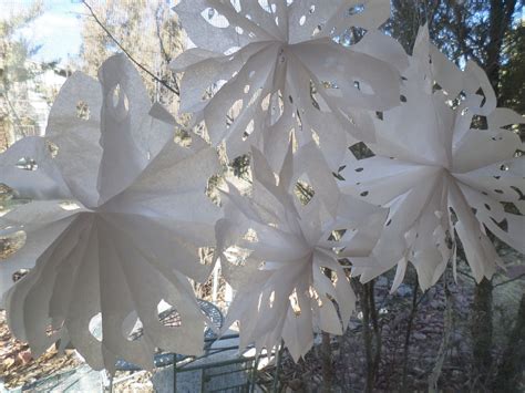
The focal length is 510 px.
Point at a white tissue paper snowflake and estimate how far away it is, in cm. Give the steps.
Pixel: (291, 254)
Endpoints: (278, 344), (307, 145)
Apparent size = √((307 - 278)² + (344 - 145)²) = 201 px
Real size ≈ 27.0 cm
Distance = focal length × real size / apparent size = 510 × 27.0 / 201 = 68.5 cm
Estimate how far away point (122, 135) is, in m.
0.647
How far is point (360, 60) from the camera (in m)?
0.634
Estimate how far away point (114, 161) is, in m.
0.637
